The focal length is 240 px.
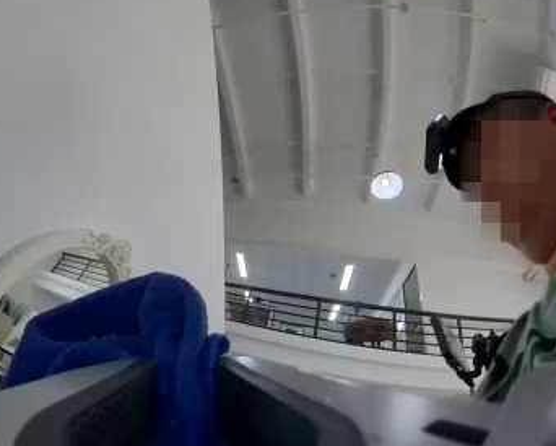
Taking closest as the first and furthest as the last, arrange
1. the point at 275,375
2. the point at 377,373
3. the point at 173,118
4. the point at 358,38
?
the point at 275,375, the point at 173,118, the point at 377,373, the point at 358,38

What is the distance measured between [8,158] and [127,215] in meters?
0.470

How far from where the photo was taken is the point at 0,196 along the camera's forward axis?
0.307 meters

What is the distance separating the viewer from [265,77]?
5.012 meters

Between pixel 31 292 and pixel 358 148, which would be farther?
pixel 358 148

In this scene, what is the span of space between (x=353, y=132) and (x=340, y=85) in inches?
43.93

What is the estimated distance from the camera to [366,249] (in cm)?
704.8

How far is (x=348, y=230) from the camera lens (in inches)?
271.84

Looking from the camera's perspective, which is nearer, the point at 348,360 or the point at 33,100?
the point at 33,100

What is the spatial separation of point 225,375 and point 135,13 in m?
1.231

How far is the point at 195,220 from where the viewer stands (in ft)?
4.577

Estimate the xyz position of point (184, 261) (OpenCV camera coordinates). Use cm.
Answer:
(-50.0, 21.2, 126.4)

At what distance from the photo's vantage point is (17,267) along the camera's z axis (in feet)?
1.119

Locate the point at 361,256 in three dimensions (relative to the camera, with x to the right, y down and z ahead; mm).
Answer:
(2343, 893, 7118)

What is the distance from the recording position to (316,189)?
22.506 ft

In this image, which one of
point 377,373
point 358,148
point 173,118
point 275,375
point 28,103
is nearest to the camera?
point 275,375

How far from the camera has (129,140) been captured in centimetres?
76.0

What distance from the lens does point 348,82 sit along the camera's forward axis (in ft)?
16.467

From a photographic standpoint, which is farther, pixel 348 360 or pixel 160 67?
pixel 348 360

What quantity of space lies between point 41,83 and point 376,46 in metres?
5.709

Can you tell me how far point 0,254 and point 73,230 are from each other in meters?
0.220

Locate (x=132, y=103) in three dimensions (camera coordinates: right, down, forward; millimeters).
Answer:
(-509, -469, 760)

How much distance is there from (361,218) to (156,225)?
6358 mm
